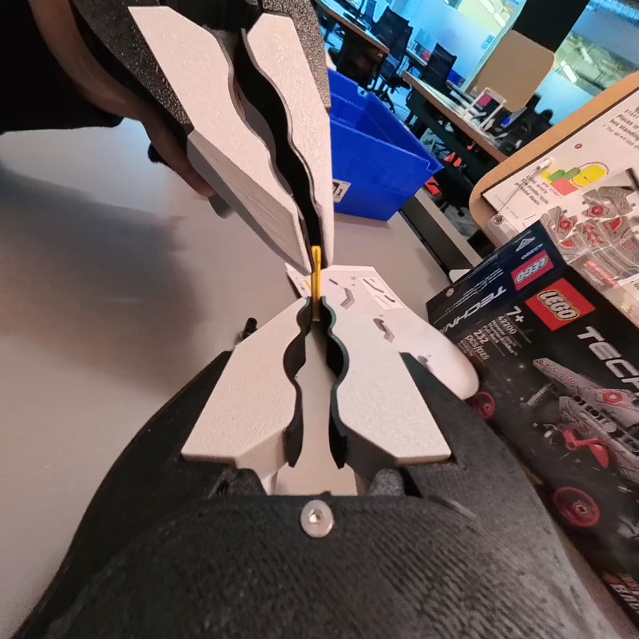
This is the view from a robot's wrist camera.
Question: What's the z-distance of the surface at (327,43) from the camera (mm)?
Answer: 3384

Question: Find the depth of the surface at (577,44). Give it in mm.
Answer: 4520

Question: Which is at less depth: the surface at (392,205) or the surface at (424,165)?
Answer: surface at (424,165)

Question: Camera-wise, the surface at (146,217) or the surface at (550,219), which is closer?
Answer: surface at (146,217)

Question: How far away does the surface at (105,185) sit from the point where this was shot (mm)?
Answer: 233

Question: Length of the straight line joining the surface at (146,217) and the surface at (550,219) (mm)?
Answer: 409

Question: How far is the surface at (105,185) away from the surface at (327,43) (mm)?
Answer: 4473

